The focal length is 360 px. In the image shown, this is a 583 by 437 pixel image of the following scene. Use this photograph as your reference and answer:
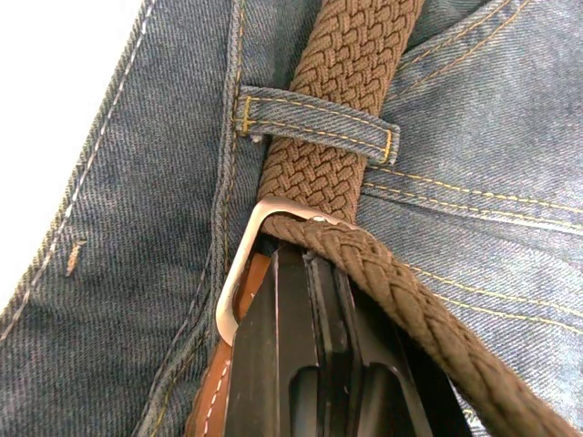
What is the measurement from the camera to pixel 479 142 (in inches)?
4.53

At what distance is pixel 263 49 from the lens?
0.331 feet

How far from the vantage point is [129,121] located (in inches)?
3.69

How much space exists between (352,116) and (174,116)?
4.8 cm

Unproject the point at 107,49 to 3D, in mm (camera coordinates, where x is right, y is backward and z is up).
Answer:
(-49, -94, 44)

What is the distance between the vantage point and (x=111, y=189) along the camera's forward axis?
91 mm

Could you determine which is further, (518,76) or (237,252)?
(518,76)

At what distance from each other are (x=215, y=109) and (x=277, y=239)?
40 mm

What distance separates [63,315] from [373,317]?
7.4 cm

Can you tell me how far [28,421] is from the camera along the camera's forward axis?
83mm

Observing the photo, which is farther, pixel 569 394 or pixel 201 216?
pixel 569 394

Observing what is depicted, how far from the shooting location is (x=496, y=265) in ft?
0.384

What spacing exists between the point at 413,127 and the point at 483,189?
31 millimetres

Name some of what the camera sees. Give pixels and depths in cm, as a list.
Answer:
- buckle [245,265]: 8.9 cm

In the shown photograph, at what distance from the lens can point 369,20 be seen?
0.101m

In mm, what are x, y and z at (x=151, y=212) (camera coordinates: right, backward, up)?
(-36, -93, 1)

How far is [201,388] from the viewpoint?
84 millimetres

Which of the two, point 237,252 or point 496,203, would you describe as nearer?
point 237,252
